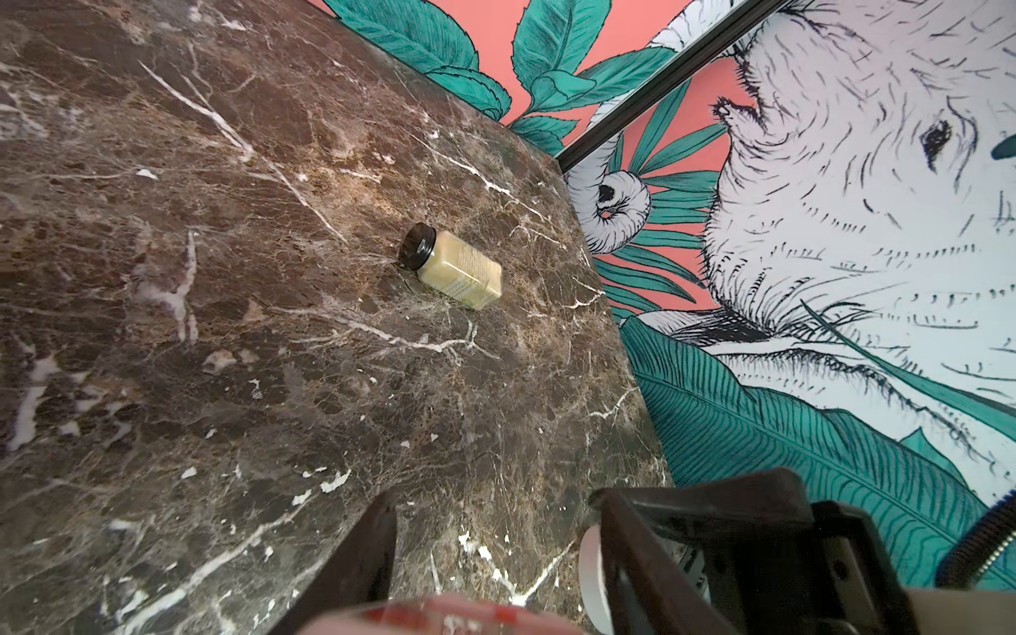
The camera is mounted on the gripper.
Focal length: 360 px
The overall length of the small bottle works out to 109 millimetres.
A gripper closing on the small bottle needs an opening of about 53 millimetres.
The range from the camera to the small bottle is 340 millimetres.
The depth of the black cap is 325 millimetres.
